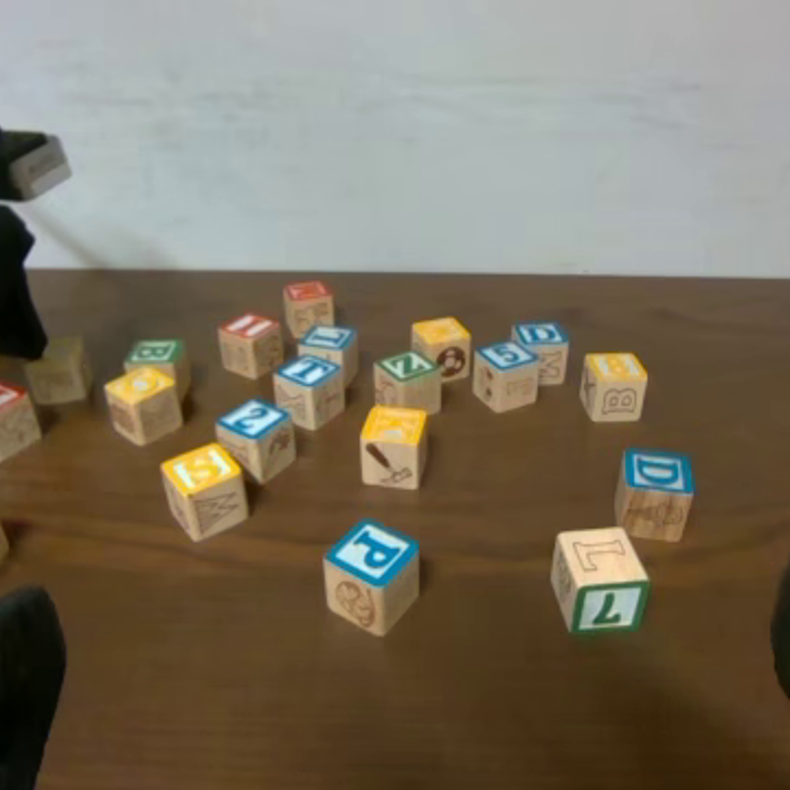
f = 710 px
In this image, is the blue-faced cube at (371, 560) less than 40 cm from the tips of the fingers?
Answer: Yes.
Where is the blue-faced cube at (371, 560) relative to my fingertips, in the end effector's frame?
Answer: Left: 1.7 cm, down: 11.0 cm, forward: 16.2 cm.
